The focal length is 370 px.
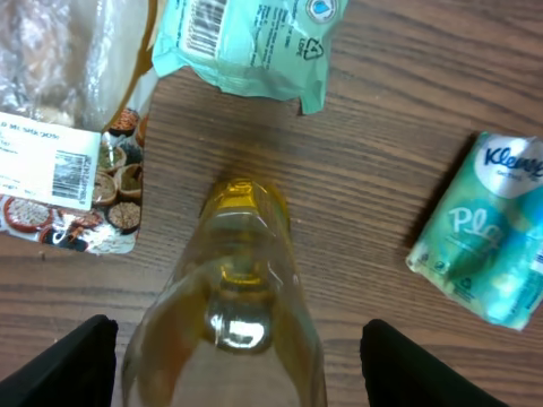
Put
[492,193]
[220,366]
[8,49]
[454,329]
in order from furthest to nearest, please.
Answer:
1. [454,329]
2. [492,193]
3. [8,49]
4. [220,366]

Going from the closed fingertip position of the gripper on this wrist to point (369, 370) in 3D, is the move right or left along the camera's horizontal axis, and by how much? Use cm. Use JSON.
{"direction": "right", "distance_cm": 3.1}

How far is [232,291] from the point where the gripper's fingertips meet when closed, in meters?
0.016

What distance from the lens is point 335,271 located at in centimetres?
20.3

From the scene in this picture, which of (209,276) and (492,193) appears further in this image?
(492,193)

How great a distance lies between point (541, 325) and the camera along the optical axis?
0.215m

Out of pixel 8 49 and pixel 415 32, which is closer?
pixel 8 49

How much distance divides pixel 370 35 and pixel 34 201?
6.85 inches

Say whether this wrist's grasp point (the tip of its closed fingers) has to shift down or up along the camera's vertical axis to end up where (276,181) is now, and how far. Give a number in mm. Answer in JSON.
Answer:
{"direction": "up", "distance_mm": 46}

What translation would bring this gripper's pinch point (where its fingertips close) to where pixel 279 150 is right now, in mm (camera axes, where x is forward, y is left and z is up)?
(91, -10, 61)

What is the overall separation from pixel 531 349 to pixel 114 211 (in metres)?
0.244

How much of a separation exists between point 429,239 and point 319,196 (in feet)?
0.184

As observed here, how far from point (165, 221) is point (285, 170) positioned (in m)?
0.069

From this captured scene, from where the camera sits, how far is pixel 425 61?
0.177 meters

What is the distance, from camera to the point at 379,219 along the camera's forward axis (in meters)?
0.196

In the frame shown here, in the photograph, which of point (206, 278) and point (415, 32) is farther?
point (415, 32)

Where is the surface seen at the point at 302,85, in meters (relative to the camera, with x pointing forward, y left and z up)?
(0.161, -0.013, 0.052)

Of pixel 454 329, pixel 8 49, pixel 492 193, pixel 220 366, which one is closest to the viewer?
pixel 220 366

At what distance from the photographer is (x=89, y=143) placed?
0.156 metres

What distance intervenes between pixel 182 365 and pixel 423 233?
14.3cm

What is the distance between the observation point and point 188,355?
0.252 ft

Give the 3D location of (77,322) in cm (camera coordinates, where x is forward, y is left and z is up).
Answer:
(20.6, 11.3, -7.0)

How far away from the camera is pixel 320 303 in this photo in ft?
0.681

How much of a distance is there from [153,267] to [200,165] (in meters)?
0.063

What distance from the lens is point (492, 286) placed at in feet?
0.498

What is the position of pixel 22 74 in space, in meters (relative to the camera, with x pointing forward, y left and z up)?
(0.139, 0.100, 0.052)

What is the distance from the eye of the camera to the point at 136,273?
0.199m
